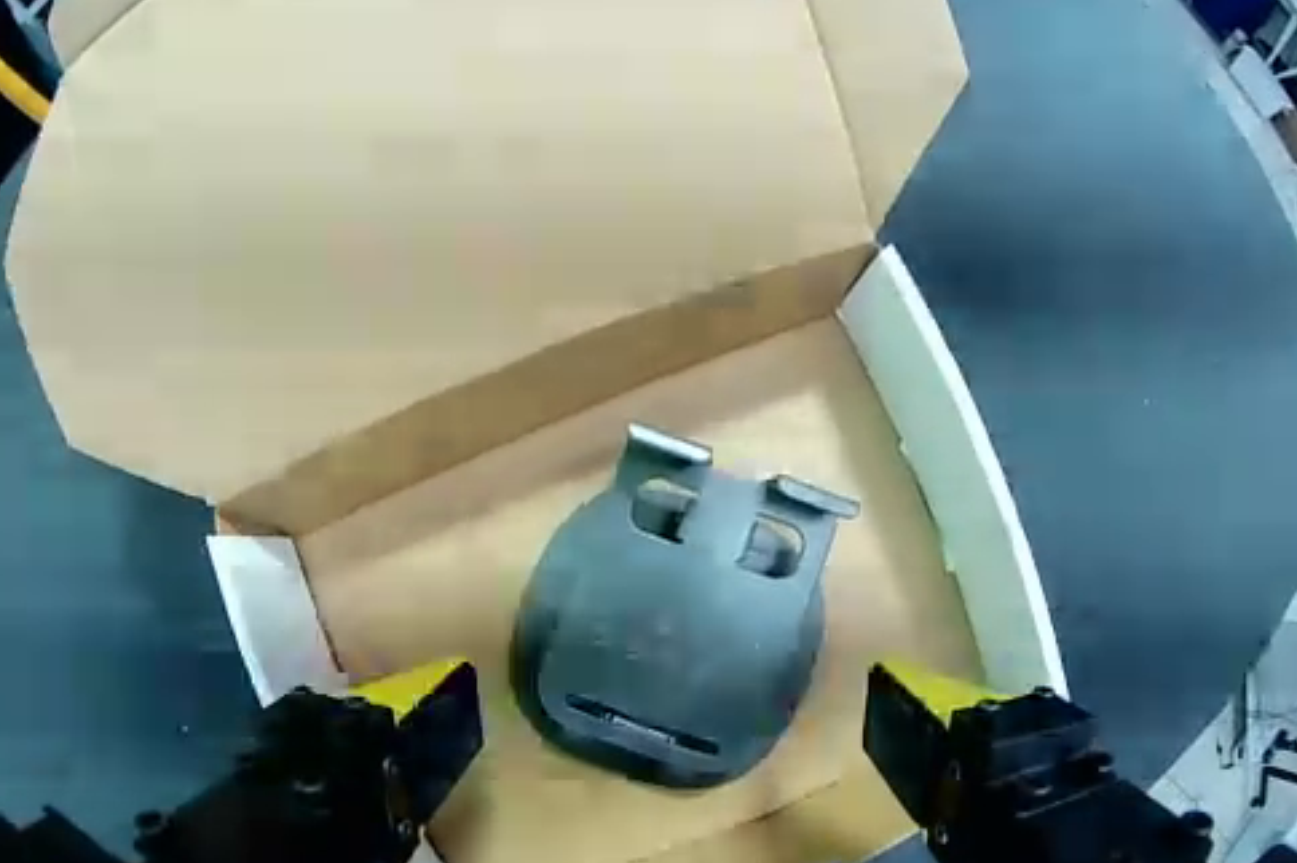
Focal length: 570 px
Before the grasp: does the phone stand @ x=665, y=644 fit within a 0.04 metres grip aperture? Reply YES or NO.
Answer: NO
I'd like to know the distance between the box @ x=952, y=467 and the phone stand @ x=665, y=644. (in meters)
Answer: They're about 0.085 metres apart.
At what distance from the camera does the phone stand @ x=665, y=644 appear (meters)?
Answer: I'd say 0.132 metres.
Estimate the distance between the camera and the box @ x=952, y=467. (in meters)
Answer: Roughly 0.134 metres from the viewpoint.
